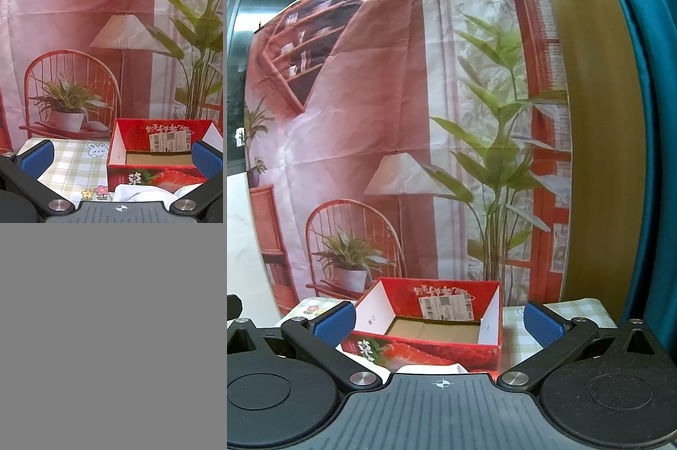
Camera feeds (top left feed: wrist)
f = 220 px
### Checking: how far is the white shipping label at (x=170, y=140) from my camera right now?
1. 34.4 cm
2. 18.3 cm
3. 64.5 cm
3. 64.5 cm

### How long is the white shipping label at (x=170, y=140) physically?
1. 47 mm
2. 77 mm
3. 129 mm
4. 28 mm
3. 129 mm

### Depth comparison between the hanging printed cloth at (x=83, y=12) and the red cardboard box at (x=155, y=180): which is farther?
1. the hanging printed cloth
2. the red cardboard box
1. the hanging printed cloth

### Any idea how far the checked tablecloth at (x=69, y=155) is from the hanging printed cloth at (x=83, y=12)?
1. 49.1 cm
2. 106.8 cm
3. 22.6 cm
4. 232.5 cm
1. 49.1 cm

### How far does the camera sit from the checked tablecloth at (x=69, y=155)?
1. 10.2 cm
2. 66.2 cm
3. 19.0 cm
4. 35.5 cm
2. 66.2 cm

